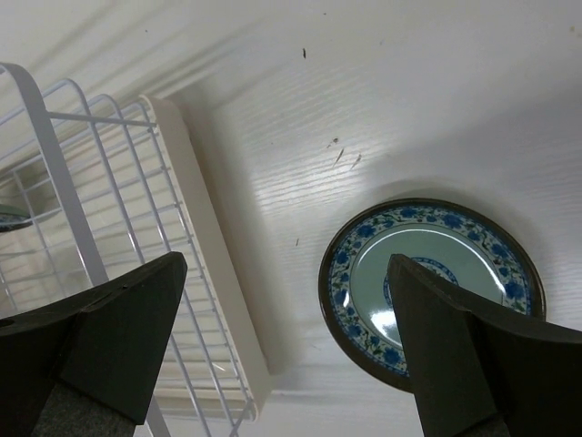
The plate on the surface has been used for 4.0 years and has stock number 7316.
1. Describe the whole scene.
A white wire rack with a cream base stands on the left of a pale, scuffed surface, and part of a dark greenish object shows inside it at the edge of the photo. A round green and blue plate with a dark rim lies flat on the right. Two black gripper fingers reach in from the bottom.
2. distance camera pixel (227, 397)
About 341 mm
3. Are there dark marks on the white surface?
Yes, there are a few small dark marks on it.
4. Which of the two, the plate at (455, 251) or pixel (524, 336), is further from the camera?
The plate at (455, 251)
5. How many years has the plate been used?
The plate has been used for 4.0 years.
6. Please report the distance between the lens and pixel (469, 312).
About 84 mm
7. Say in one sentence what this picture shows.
A round plate with a green center and a blue patterned border lies on a white surface next to a white wire rack, with dark gripper fingers in the foreground.
8. Give the 3D distance separating pixel (215, 255) and the plate at (455, 251).
About 183 mm
